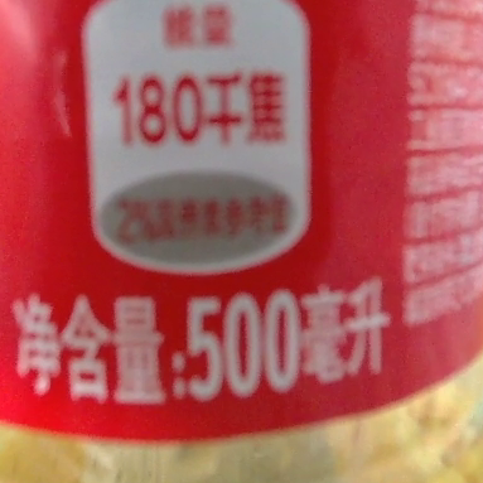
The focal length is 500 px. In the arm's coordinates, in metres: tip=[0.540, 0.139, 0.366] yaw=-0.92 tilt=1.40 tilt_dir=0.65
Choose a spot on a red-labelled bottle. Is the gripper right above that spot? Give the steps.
Red-labelled bottle: pixel (188, 167)
Going straight down, the gripper lands at: (208, 380)
Offset right in the image ≈ -0.005 m
Offset up in the image ≈ -0.010 m, ignoring height (the point only appears above the landing spot because of the viewpoint)
Image right, in the arm's axes = (cos(yaw), sin(yaw)) = (cos(-0.92), sin(-0.92)) = (0.606, -0.796)
Image up, in the arm's axes = (-sin(yaw), cos(yaw)) = (0.796, 0.606)
Move = offset right · image right + offset up · image up = -0.005 · (0.606, -0.796) + (-0.010) · (0.796, 0.606) = (-0.011, -0.002) m
Goal = tip + move = (0.540, 0.139) + (-0.011, -0.002) = (0.529, 0.137) m
Distance to move = √((-0.011)² + (-0.002)²) = 0.011 m
Lined up (within 0.02 m)? 0.011 < 0.02, so yes
